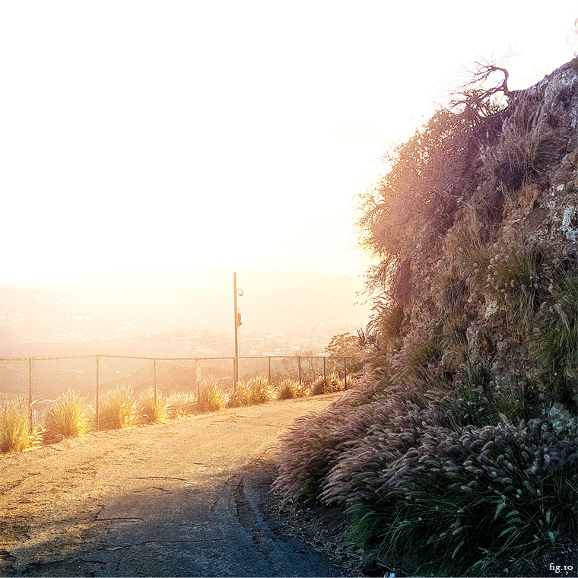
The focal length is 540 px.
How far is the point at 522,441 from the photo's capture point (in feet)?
16.9

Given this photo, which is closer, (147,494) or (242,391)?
(147,494)

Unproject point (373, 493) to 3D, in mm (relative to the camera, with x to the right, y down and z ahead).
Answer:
(882, 2132, 5594)

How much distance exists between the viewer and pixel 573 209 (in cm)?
648

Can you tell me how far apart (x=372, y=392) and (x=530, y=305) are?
125 inches

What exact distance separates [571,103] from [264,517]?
7141mm

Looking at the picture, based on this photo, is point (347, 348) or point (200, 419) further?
point (347, 348)

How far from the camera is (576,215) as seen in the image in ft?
21.0

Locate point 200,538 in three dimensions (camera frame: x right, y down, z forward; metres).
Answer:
(-1.01, 2.85, 6.13)

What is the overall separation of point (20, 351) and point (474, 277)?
60.7 m

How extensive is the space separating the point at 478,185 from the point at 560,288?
3.10 meters

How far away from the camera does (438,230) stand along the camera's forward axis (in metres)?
9.02

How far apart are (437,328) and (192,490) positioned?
14.8 feet

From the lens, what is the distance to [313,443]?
7367mm

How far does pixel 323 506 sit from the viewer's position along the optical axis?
6.84m

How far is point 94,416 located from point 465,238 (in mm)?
11094

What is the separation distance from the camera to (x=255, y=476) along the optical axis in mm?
9102

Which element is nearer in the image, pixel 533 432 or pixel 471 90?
pixel 533 432

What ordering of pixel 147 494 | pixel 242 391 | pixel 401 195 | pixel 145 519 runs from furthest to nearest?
pixel 242 391, pixel 401 195, pixel 147 494, pixel 145 519

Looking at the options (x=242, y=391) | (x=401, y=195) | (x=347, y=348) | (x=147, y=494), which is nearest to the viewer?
(x=147, y=494)

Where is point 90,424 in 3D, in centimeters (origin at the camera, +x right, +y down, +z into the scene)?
(-525, 360, 1425)

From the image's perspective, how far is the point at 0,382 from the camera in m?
15.0

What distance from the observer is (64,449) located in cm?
1152
